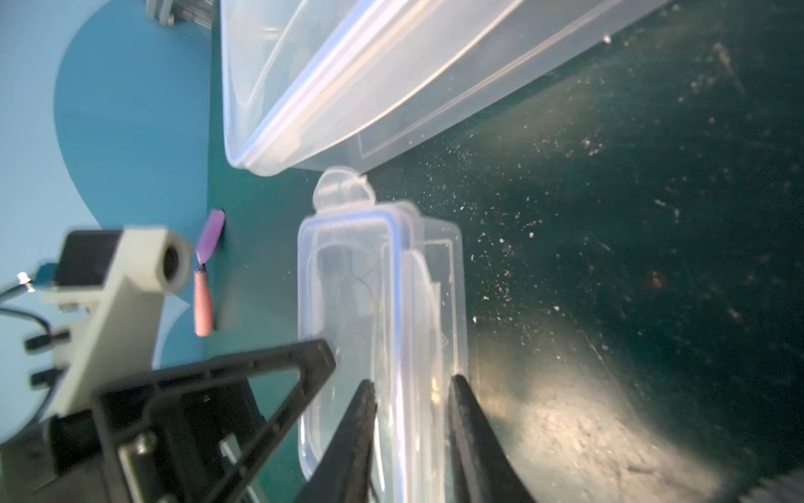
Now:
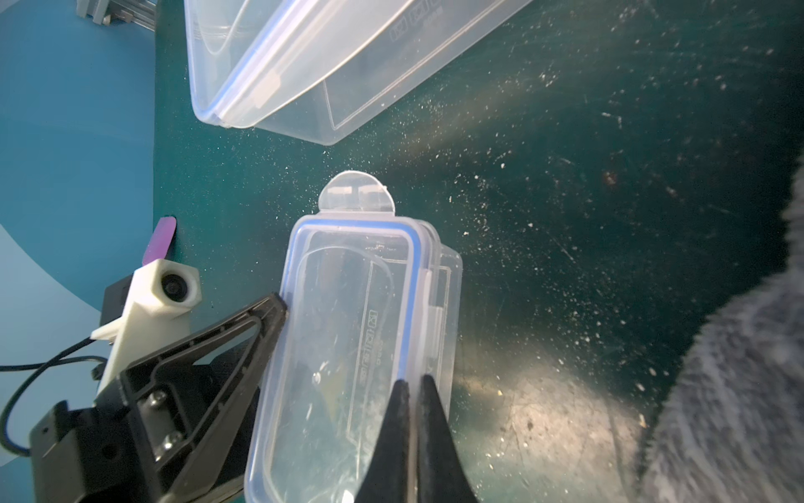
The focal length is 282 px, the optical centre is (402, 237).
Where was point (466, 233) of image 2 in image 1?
[486, 298]
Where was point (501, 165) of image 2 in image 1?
[530, 234]
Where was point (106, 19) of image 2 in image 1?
[170, 20]
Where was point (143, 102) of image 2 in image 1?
[200, 99]
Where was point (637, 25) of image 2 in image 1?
[713, 99]
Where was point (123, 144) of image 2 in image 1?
[183, 139]
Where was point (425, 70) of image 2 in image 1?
[456, 111]
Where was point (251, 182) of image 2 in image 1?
[286, 194]
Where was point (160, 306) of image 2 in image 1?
moved
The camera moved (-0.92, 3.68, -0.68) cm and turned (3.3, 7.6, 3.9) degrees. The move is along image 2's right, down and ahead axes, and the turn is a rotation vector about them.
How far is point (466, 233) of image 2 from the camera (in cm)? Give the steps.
Same point in image 1: (486, 298)
Lens distortion: small
Without the rotation = (486, 298) rotated by (-3.3, -7.6, -3.9) degrees = (452, 309)
Parallax in y = 309 − 233 = 76 px
Pixels from centre = 309 − 237 = 72 px
Depth = (focal length × move down − pixels from centre × move ahead) ÷ parallax = (282 × 3.68 − 72 × (-0.68)) ÷ 76 = (1037.76 − (-48.96)) ÷ 76 = 1086.72 ÷ 76 = 14.3 cm
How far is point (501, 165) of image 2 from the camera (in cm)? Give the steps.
Same point in image 1: (530, 234)
Lens distortion: small
Without the rotation = (530, 234) rotated by (-3.3, -7.6, -3.9) degrees = (487, 243)
Parallax in y = 243 − 165 = 78 px
Pixels from centre = 243 − 237 = 6 px
Depth = (focal length × move down − pixels from centre × move ahead) ÷ parallax = (282 × 3.68 − 6 × (-0.68)) ÷ 78 = (1037.76 − (-4.08)) ÷ 78 = 1041.84 ÷ 78 = 13.4 cm
